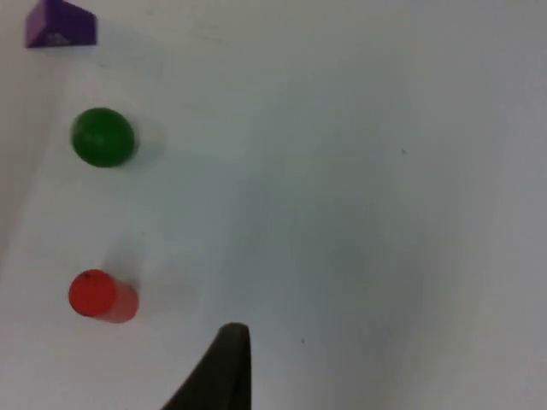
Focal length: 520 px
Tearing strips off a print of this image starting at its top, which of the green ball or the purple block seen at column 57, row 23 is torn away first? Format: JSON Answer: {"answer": "the purple block"}
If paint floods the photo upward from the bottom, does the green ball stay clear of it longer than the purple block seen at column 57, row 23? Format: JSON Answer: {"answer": "no"}
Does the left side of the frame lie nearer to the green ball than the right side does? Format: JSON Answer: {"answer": "yes"}
